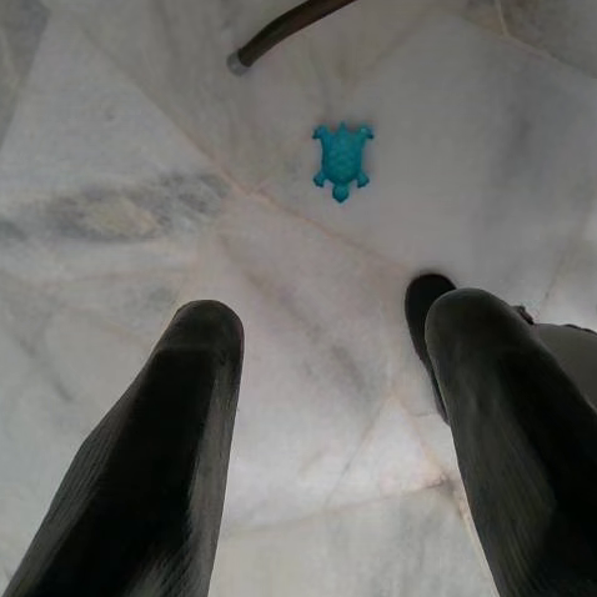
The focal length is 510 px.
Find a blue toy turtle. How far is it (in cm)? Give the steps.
Location: (340, 159)
Edge pixels: (343, 123), (343, 201)
Size in pixels = 201 - 123 = 78 px
Real size ≈ 9.2 cm
Distance from the camera = focal length * real size / size in pixels = 510 * 9.2 / 78 = 60.2 cm
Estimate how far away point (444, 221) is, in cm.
60.9
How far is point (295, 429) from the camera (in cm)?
66.7
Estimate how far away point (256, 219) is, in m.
0.640
